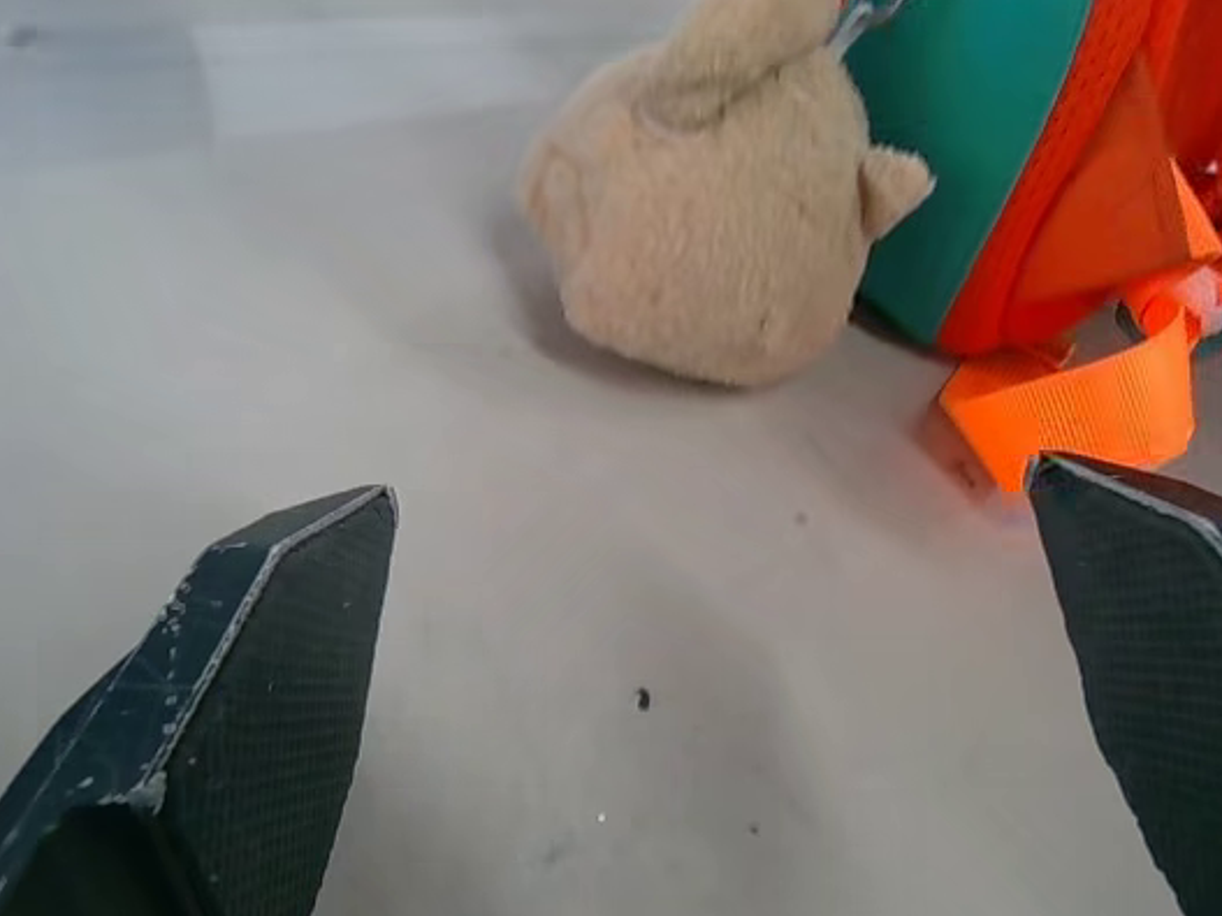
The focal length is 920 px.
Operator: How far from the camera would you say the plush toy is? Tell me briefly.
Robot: About 183 millimetres from the camera.
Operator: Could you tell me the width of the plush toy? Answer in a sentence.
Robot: I'd put it at 76 millimetres.
